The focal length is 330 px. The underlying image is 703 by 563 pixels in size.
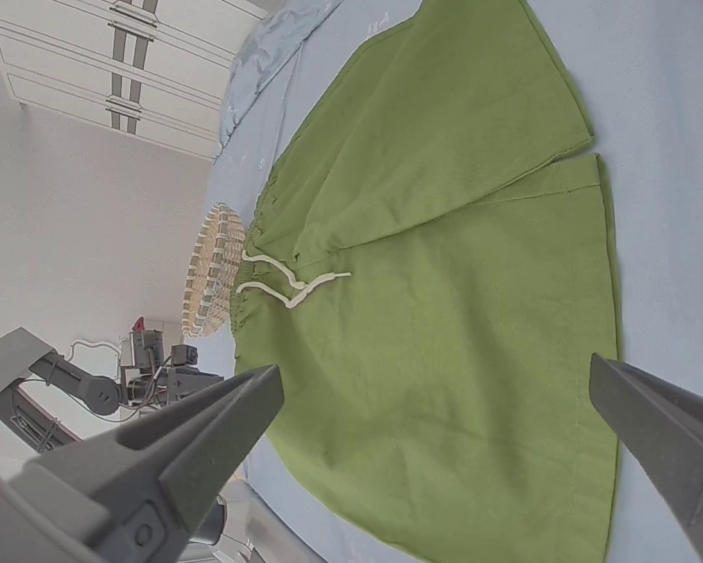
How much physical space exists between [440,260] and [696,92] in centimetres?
19.3

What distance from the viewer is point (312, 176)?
392 millimetres

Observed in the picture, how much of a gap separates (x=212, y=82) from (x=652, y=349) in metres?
2.01

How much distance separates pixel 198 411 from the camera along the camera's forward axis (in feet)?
0.25

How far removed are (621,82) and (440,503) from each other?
0.29m

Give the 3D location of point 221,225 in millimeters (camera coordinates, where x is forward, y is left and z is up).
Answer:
(589, 236, 92)

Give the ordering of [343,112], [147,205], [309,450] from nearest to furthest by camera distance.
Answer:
[309,450], [343,112], [147,205]

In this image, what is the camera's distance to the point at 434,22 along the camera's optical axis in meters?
0.23

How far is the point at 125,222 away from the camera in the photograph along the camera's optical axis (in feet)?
9.27

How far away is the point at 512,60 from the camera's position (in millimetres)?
181

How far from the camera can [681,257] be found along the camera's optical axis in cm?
10.8

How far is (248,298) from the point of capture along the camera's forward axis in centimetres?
48.6

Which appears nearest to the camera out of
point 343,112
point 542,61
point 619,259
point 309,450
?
point 619,259

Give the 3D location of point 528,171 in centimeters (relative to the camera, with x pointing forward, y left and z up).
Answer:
(16.8, -10.2, 6.2)

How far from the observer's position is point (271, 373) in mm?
98

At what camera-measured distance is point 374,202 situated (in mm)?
265

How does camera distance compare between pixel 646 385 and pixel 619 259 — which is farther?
pixel 619 259

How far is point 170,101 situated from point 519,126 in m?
2.16

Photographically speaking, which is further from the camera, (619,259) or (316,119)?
(316,119)

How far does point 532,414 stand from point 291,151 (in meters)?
0.43

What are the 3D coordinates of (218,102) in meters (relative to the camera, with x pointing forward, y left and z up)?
(1.726, 0.813, 0.977)

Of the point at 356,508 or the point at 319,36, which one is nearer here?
the point at 356,508

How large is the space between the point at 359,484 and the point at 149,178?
9.967ft
